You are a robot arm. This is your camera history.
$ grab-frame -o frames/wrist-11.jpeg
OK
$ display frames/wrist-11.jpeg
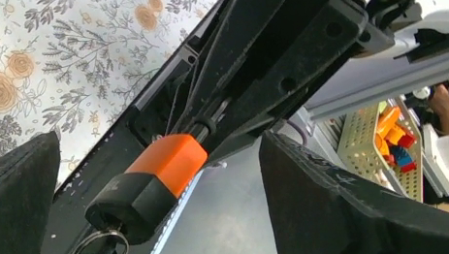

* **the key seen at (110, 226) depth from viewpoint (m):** 0.153
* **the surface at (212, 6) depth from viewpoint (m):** 0.722
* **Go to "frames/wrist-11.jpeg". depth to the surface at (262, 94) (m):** 0.206
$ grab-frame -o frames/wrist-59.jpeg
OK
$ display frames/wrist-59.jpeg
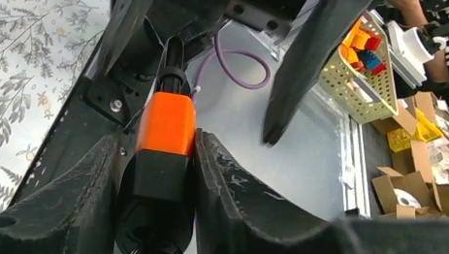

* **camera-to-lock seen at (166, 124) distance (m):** 0.129
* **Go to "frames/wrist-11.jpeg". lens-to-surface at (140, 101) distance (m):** 0.512
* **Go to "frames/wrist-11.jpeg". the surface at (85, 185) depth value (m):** 0.414
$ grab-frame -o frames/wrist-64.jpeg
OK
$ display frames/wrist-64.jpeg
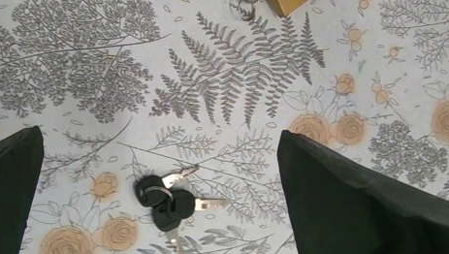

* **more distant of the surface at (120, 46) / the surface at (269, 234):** surface at (269, 234)
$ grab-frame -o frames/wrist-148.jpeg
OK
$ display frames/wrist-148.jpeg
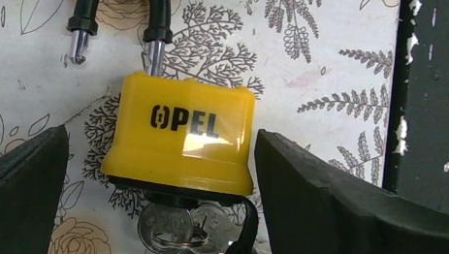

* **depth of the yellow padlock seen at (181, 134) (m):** 0.129
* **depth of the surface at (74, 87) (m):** 0.149
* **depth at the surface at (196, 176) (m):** 0.128
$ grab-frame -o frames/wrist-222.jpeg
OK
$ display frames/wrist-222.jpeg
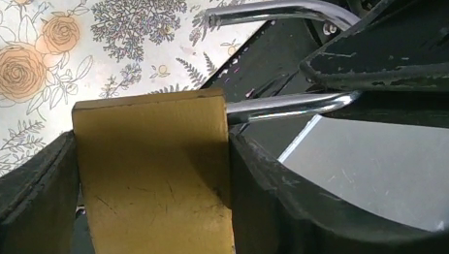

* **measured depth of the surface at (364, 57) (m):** 0.141
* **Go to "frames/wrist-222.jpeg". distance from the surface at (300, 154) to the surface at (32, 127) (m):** 0.286
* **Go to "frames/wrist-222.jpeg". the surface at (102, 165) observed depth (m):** 0.132
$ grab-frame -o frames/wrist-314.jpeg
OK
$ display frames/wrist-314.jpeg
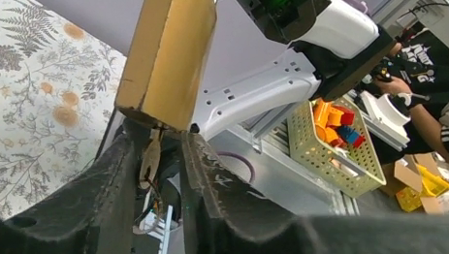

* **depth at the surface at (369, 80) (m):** 1.503
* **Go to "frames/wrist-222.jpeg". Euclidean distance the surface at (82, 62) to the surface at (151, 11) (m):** 0.070
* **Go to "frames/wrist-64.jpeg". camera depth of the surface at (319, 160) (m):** 0.119
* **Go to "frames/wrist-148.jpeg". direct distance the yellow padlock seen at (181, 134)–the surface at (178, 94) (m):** 0.013
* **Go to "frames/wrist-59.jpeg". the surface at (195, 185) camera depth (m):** 0.119
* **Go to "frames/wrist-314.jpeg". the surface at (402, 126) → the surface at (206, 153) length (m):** 1.448
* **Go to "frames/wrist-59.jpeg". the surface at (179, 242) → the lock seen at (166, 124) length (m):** 0.035
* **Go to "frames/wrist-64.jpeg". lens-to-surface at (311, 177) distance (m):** 0.124
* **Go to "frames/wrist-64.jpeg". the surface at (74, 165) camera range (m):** 0.303
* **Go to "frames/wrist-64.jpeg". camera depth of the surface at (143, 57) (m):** 0.314
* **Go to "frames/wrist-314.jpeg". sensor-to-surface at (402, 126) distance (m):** 1.447
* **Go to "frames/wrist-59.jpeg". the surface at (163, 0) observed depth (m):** 0.211
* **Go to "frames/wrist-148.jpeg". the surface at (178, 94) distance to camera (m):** 0.131
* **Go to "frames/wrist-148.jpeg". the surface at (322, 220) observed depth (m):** 0.094
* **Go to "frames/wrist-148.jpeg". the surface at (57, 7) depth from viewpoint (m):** 0.146
